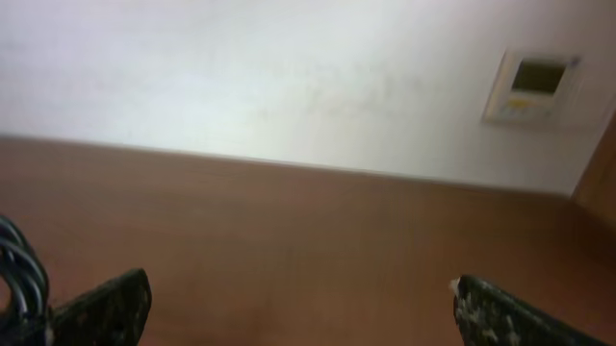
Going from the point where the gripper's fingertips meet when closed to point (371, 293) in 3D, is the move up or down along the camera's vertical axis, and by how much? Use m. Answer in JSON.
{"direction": "down", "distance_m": 0.100}

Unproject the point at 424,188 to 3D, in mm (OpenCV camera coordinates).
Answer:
(232, 32, 605)

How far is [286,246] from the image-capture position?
405 mm

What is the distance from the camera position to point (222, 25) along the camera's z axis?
53.5cm

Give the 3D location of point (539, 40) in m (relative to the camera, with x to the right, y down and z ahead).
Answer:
(0.404, -0.228, 0.533)

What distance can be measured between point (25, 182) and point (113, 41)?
0.893 feet

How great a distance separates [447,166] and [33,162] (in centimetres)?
76.5

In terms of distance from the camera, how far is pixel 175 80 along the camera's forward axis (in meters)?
0.57

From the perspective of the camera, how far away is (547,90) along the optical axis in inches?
22.07

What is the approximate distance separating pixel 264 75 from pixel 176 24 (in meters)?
0.17

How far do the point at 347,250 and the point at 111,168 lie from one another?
1.415ft

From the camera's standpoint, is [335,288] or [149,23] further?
[149,23]

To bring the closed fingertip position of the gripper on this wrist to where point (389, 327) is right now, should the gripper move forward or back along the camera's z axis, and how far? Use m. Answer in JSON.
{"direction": "forward", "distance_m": 0.214}

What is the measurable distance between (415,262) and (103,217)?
41.8cm

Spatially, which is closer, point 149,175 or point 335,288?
point 335,288

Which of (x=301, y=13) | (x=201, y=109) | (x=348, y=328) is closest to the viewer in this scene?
(x=348, y=328)

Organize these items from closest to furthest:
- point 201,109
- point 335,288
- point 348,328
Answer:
1. point 348,328
2. point 335,288
3. point 201,109

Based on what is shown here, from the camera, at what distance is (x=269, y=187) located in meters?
0.54

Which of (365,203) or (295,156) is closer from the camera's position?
(365,203)

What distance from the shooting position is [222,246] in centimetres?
39.2

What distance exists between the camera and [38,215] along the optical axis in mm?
406

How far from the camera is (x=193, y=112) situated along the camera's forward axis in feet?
1.97

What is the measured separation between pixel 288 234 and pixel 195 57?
363 mm

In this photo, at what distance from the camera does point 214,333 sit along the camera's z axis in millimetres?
284

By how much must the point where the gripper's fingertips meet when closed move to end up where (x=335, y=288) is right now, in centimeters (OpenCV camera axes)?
(3.4, 9.5, 25.3)

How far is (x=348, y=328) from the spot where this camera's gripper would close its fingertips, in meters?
0.24

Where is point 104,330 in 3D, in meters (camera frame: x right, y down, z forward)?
(-0.048, 0.038, 0.074)
